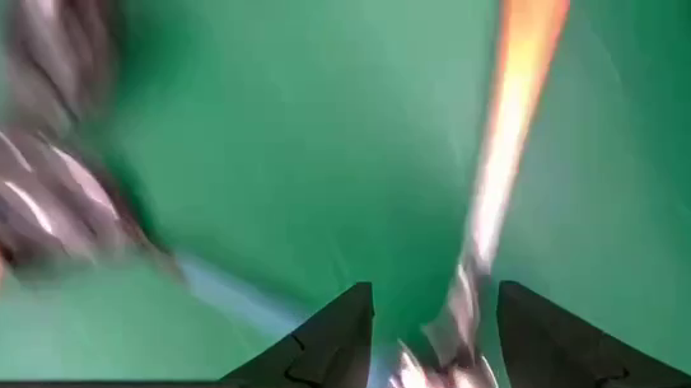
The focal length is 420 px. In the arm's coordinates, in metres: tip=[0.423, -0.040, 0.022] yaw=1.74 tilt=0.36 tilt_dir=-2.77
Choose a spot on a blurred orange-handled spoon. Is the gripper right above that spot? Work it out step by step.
Blurred orange-handled spoon: pixel (482, 215)
Spot straight below the gripper: (430, 290)
Gap right in the picture ≈ 0.016 m
Gap up in the picture ≈ 0.024 m
Picture right, in the arm's axes = (cos(yaw), sin(yaw)) = (cos(1.74), sin(1.74)) = (-0.168, 0.986)
Picture up, in the arm's axes = (-sin(yaw), cos(yaw)) = (-0.986, -0.168)
Move = gap right × picture right + gap up × picture up = 0.016 × (-0.168, 0.986) + 0.024 × (-0.986, -0.168) = (-0.026, 0.012) m
Target = tip + move = (0.423, -0.040) + (-0.026, 0.012) = (0.397, -0.028) m
Length of the move = √((-0.026)² + 0.012²) = 0.029 m
Lined up (within 0.02 m)? 0.029 ≥ 0.02, so no
